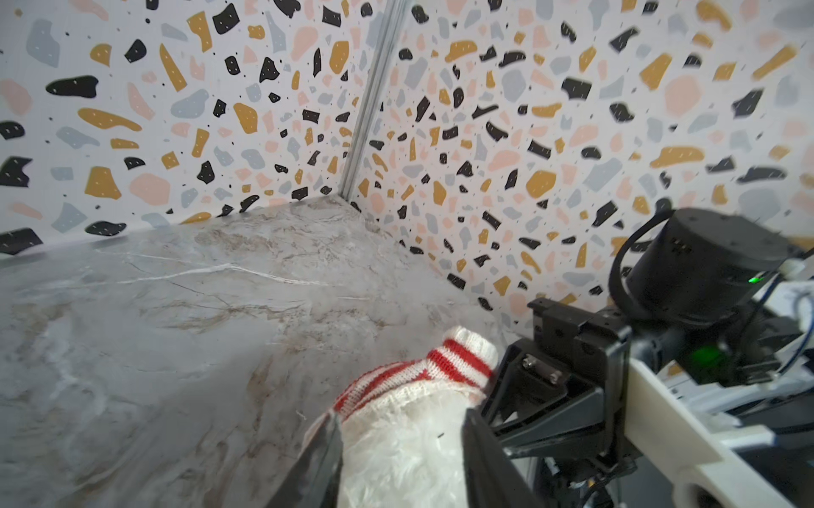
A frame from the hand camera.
how far is the red-and-white striped sweater seen at x=387, y=386 off the gripper centerline, left or right?
Answer: 0.7 cm left
how far is the teddy bear seen at x=397, y=470 off the gripper centerline, left or right?
Answer: 0.1 cm left
What advance is still needed to bring the fingertips level with the teddy bear seen at x=397, y=470?
Answer: 1.5 cm
Robot, how far up or down in your own frame do you need to shift to line up with the teddy bear seen at x=397, y=470?
Answer: 4.6 cm down
